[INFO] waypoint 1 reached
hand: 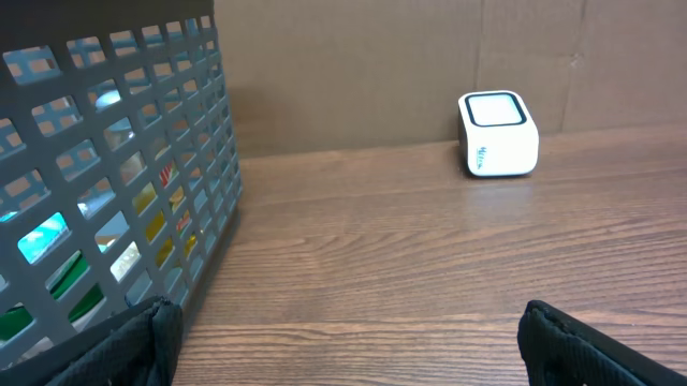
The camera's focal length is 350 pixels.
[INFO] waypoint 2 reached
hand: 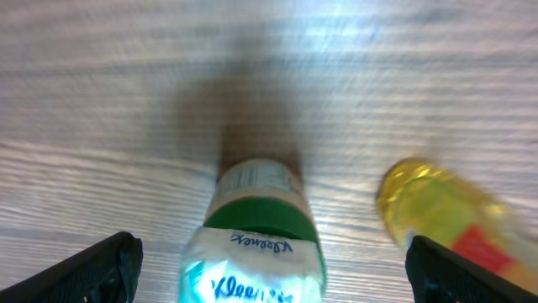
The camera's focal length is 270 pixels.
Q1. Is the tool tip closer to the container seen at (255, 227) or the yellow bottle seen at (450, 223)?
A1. Should be the container.

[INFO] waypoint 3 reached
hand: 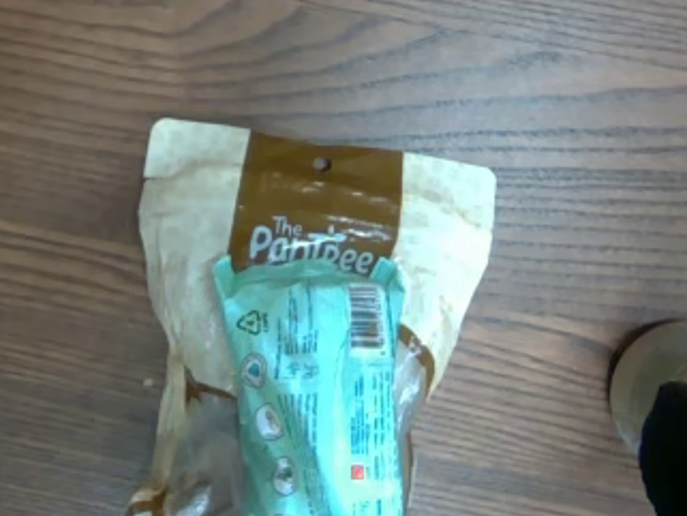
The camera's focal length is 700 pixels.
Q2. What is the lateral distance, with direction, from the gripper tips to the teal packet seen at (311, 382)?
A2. 0.4 centimeters to the right or so.

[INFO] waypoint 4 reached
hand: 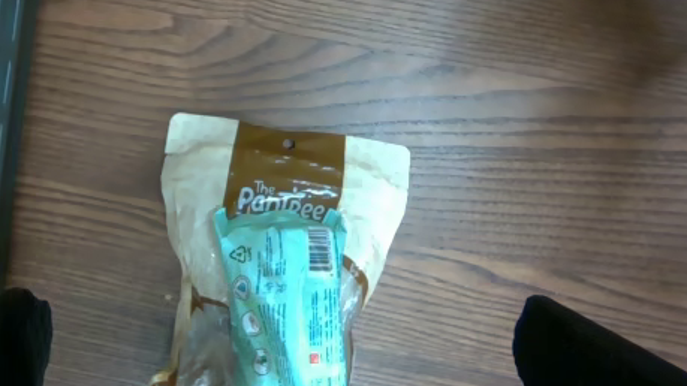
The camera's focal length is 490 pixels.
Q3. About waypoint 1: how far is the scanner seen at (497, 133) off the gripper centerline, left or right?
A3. I'd say 20.0 centimeters to the right.

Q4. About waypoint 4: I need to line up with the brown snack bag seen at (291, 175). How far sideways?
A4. It's 0.9 centimeters to the right.

